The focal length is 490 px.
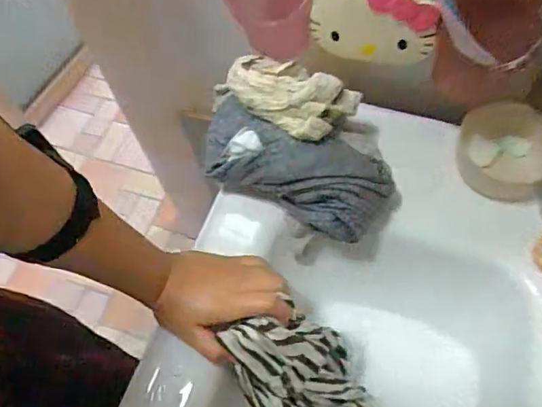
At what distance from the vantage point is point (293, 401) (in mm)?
481

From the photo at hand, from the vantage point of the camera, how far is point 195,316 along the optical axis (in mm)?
471

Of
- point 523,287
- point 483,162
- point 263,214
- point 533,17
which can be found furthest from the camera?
point 263,214

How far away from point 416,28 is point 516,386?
0.382 m

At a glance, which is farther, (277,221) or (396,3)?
(277,221)

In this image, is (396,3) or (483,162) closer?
(396,3)

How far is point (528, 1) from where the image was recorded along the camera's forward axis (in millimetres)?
423

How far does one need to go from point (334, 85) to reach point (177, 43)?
0.252 metres

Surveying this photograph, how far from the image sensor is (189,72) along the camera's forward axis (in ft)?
2.249

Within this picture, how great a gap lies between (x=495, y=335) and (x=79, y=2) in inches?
25.61

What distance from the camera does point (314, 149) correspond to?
48.4 cm

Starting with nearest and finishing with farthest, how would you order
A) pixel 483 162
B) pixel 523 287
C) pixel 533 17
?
pixel 533 17 → pixel 523 287 → pixel 483 162

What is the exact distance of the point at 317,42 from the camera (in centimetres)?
52.4

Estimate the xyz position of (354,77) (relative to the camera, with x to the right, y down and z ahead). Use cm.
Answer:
(9.6, -14.3, 54.6)

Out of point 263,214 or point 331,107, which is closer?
point 331,107

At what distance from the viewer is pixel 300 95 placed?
48.4cm

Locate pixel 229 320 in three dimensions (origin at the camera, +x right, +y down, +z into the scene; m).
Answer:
(-0.039, 0.110, 0.475)

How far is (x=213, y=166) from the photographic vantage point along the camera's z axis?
0.535 metres

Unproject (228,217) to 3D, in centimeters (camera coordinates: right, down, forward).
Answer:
(-5.4, 1.7, 62.8)

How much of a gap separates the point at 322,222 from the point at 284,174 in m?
0.066

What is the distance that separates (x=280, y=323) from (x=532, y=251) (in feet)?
0.887

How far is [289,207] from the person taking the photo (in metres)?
0.509

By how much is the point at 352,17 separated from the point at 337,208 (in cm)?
19.3
